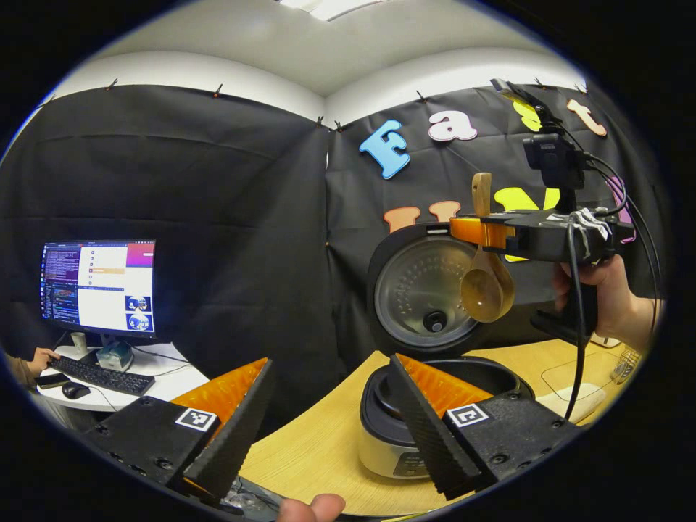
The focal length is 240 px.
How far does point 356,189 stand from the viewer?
1.030 meters

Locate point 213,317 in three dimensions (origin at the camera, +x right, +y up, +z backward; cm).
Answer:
(-46.5, -22.6, -67.8)

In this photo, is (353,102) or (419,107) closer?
(419,107)

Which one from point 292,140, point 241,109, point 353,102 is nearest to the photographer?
point 241,109

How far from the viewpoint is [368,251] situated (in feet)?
3.101

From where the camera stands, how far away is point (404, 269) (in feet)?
1.094

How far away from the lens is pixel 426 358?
335mm

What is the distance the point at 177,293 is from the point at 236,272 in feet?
0.780

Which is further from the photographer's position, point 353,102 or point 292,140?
point 353,102

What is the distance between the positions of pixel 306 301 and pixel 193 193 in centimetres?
65.9

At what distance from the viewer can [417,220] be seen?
867 millimetres

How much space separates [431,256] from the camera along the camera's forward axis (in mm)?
320

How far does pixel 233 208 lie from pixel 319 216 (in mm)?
416

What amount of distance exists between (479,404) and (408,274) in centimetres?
27.6

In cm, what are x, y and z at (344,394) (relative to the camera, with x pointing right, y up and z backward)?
(-0.3, -37.5, -48.3)

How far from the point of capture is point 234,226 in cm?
75.0

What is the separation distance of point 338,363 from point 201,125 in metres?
1.314

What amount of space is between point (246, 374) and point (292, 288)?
2.689 ft

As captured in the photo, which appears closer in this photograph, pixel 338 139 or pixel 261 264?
pixel 261 264

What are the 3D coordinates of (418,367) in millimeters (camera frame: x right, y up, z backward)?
(44, -74, -122)

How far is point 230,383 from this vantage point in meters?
0.097

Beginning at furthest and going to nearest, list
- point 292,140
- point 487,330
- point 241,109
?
point 292,140 > point 241,109 > point 487,330

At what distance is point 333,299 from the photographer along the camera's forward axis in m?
1.042
